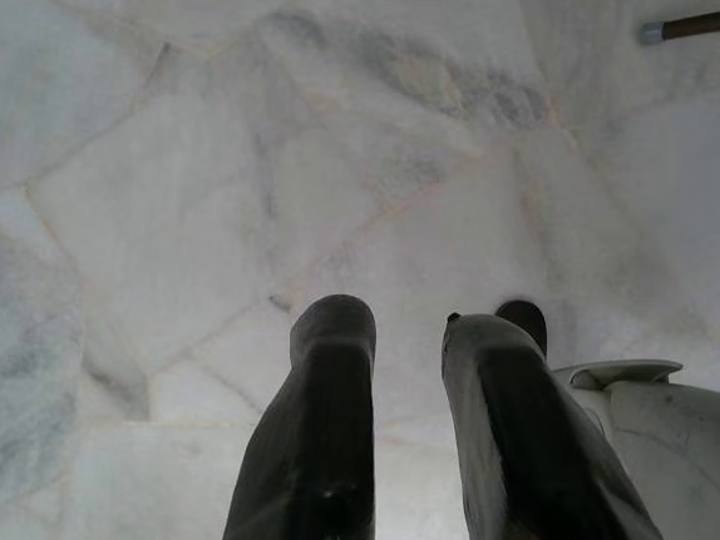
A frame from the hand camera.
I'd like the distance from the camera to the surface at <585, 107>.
66.1 cm
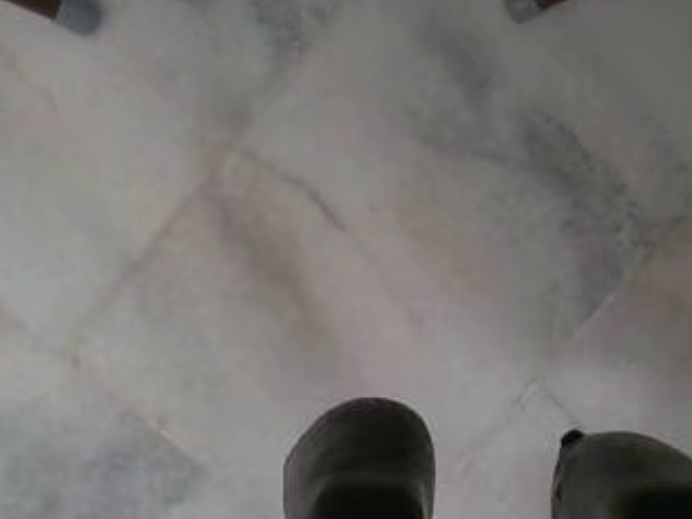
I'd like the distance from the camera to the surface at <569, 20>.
65.9 cm
